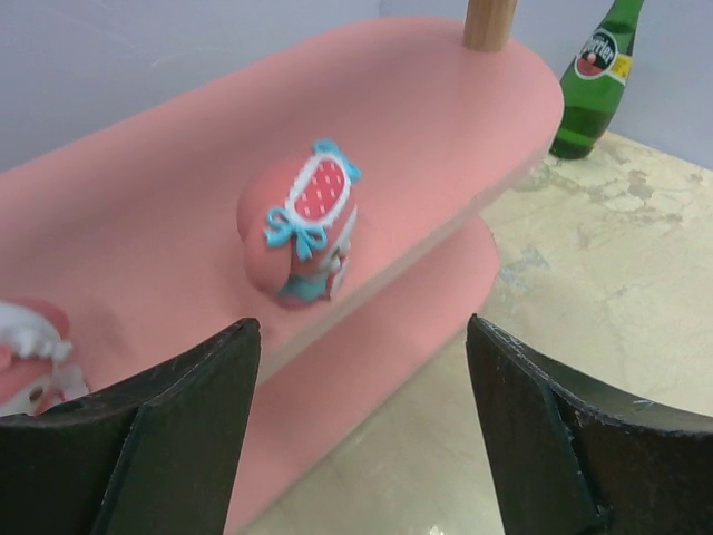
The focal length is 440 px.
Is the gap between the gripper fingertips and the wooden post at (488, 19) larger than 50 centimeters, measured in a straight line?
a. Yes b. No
b
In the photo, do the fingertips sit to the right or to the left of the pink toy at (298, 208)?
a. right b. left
a
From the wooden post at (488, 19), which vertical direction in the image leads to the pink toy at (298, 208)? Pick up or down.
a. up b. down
b
